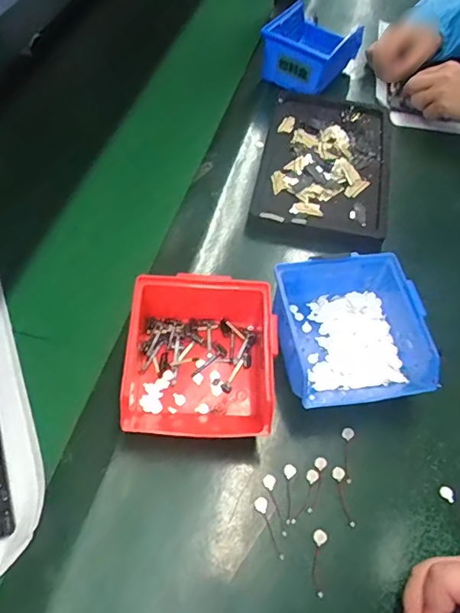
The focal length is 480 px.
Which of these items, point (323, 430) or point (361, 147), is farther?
point (361, 147)

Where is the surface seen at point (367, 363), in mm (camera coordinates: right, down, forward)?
(133, 55, 466)

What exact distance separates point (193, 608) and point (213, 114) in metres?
0.56

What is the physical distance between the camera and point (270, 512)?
15.37 inches

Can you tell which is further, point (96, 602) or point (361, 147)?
point (361, 147)

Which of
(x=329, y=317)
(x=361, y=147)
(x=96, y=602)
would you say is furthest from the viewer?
(x=361, y=147)

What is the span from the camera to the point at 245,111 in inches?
27.20

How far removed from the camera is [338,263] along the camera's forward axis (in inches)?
18.13

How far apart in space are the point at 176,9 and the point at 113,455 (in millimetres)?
1130

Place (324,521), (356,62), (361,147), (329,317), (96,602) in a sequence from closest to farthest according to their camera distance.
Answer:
(96,602), (324,521), (329,317), (361,147), (356,62)

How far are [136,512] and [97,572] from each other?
0.05 m

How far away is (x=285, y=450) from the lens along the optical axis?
41.8 cm

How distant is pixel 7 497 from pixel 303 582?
24.4 centimetres

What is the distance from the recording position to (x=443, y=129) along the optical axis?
0.64 meters

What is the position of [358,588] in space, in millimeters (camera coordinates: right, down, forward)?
(97, 212, 363)

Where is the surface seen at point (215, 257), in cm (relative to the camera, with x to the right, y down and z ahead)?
(-1.6, -5.4, 53.4)

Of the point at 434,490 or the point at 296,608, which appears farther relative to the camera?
the point at 434,490

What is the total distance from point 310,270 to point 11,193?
0.58m

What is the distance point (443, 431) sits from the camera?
0.43 metres

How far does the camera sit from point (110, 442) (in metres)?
0.41

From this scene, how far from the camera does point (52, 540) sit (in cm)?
36.4

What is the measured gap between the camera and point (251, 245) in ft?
1.81

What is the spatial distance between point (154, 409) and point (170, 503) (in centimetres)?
8.1
